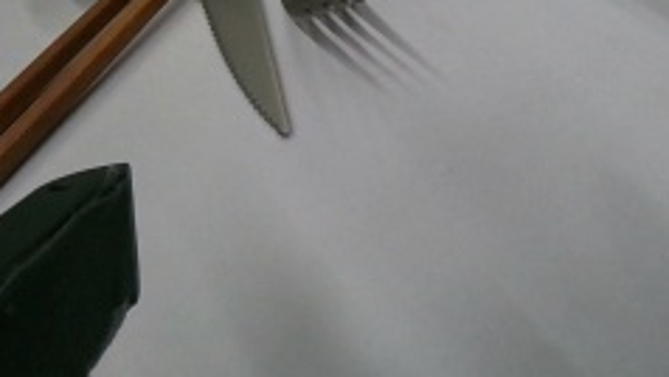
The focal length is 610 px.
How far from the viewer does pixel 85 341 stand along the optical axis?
0.07m

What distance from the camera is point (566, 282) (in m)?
0.14

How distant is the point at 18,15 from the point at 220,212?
0.12 meters

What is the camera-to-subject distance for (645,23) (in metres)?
0.17

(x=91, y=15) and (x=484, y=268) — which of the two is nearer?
(x=484, y=268)

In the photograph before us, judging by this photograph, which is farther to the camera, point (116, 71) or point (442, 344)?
point (116, 71)

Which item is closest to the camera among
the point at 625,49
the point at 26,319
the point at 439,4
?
the point at 26,319

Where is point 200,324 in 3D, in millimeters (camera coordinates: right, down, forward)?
(-30, 31, 144)

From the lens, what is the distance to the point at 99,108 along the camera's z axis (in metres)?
0.19

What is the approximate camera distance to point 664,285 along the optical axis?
0.13 meters

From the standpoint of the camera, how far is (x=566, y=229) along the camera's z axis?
5.62 inches

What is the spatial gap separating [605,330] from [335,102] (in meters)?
0.09

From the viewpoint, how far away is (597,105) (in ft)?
0.53

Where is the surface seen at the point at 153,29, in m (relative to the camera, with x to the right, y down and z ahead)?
(-0.061, -0.054, 0.204)

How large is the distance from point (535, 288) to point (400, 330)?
3.1cm

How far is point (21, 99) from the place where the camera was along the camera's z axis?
183 millimetres

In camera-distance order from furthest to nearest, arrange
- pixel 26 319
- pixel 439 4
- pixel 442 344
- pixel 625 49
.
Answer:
pixel 439 4, pixel 625 49, pixel 442 344, pixel 26 319

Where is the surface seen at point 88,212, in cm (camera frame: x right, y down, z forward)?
(-2.9, 0.3, 7.3)

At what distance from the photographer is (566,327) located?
0.429 feet

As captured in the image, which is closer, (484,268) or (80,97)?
(484,268)

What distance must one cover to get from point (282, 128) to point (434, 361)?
0.07 metres

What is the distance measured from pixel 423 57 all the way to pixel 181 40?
3.13 inches

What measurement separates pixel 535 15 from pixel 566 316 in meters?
0.10
